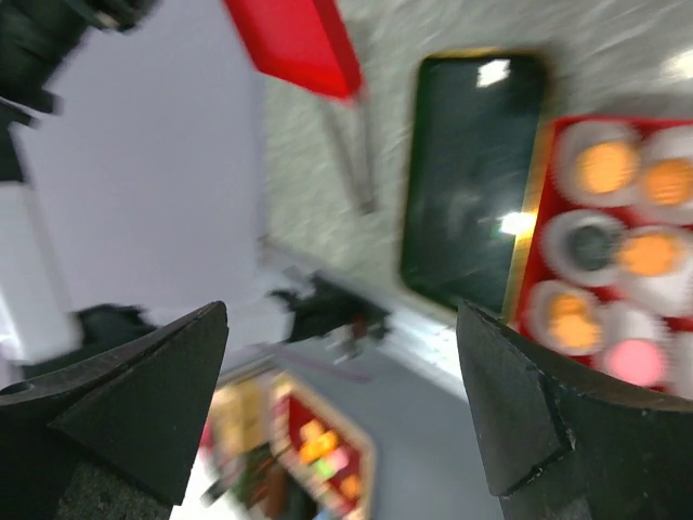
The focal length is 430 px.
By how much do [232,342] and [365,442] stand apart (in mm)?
354

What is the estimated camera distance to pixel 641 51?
366mm

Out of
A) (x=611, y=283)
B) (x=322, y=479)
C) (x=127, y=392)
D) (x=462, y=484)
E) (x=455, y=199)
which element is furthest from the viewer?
(x=322, y=479)

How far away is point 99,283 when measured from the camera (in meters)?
0.737

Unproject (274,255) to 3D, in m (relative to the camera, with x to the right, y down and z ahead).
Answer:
(-0.173, -0.005, 0.916)

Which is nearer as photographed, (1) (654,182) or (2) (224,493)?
(1) (654,182)

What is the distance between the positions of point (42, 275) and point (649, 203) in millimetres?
557

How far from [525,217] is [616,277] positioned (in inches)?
4.46

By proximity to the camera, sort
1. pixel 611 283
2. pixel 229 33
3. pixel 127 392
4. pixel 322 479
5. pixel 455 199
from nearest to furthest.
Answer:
pixel 127 392, pixel 611 283, pixel 455 199, pixel 229 33, pixel 322 479

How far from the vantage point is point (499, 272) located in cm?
51.4

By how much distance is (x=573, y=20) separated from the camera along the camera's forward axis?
0.399 meters

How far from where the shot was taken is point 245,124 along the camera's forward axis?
836 mm

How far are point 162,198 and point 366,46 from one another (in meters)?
0.448

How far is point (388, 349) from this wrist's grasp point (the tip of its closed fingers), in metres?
0.575

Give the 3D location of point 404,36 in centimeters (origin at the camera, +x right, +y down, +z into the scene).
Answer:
(6.4, -28.6, 54.6)

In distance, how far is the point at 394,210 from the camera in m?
0.627

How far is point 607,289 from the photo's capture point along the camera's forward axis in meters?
0.417

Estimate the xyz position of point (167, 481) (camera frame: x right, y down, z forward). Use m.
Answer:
(-0.045, 0.054, 0.102)

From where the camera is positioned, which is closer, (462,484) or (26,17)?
(26,17)

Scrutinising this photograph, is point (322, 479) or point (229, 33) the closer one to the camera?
point (229, 33)

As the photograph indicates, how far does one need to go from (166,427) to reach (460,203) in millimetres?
481

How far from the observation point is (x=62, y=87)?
0.631 m

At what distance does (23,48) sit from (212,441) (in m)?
1.040

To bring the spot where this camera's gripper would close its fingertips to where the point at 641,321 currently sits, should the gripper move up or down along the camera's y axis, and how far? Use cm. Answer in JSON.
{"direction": "down", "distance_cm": 4.3}

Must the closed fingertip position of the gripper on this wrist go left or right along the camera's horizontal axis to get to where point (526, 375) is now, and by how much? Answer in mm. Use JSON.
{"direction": "right", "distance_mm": 40}

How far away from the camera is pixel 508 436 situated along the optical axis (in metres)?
0.096

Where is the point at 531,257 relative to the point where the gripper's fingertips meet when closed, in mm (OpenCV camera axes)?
(182, -19, 277)
